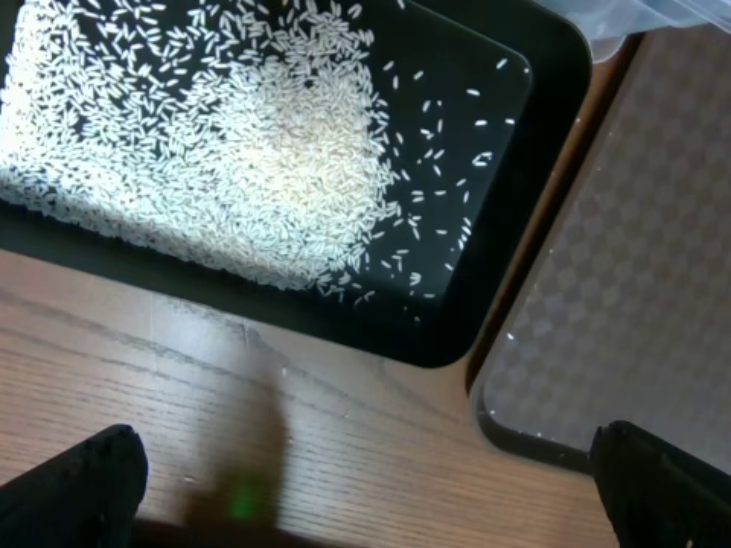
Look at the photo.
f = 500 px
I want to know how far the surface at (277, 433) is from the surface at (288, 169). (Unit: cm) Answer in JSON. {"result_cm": 16.5}
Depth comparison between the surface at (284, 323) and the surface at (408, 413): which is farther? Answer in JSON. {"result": "surface at (408, 413)"}
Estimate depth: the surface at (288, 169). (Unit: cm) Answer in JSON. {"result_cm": 26.6}
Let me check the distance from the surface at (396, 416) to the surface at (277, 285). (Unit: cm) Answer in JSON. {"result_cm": 11.9}
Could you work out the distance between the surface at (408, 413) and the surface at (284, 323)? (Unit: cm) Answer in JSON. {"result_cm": 11.2}
